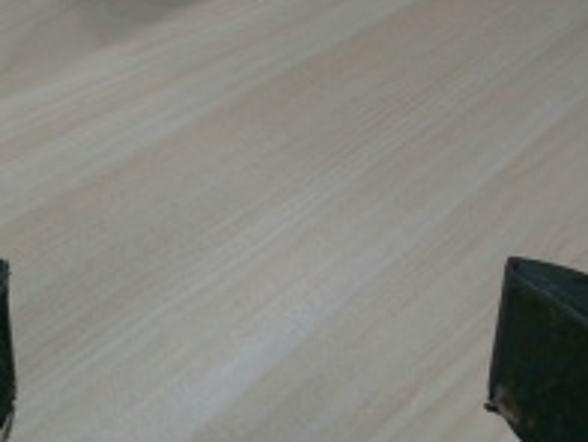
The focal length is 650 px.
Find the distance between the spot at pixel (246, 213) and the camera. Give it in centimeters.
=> 19.5 centimeters, roughly.
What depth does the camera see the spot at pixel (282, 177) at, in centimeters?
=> It's 20.9 centimeters away.
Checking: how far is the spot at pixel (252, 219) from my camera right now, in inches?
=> It's about 7.6 inches away.
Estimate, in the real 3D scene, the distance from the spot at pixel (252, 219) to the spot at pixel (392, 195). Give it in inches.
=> Just about 1.9 inches.
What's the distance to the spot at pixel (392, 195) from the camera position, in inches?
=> It's 8.4 inches away.
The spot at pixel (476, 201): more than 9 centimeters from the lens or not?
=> Yes.
